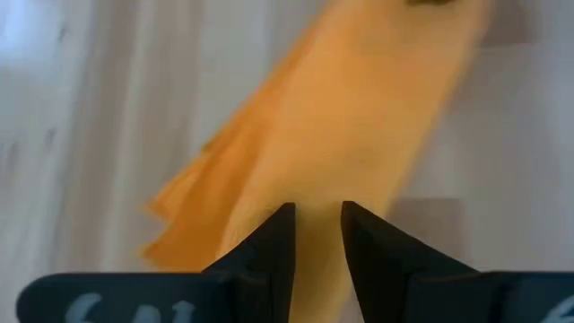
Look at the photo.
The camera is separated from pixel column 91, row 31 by 19 centimeters.
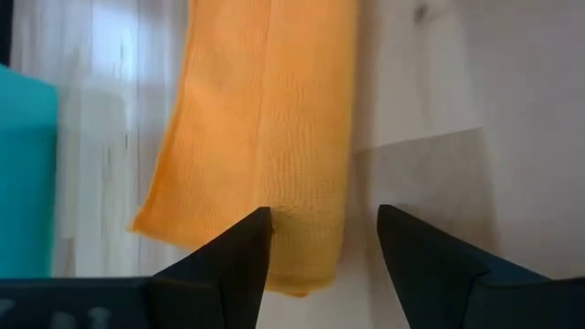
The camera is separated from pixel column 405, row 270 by 8 centimeters.
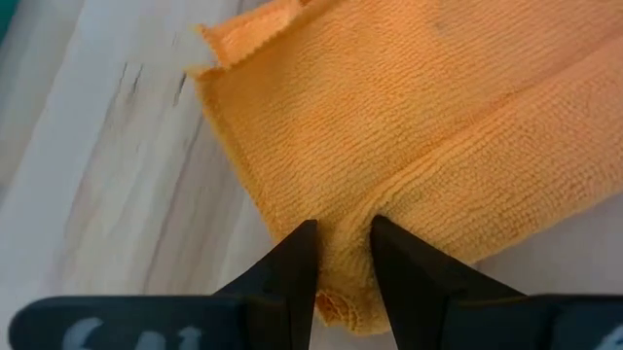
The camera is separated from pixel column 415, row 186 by 10 centimeters.
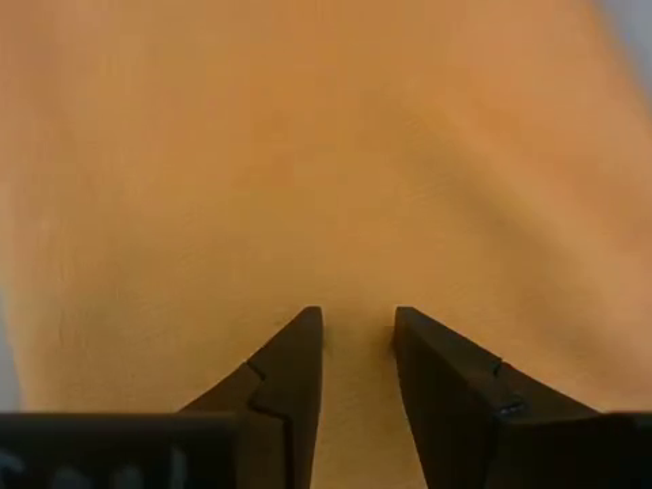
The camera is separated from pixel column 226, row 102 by 13 centimeters.
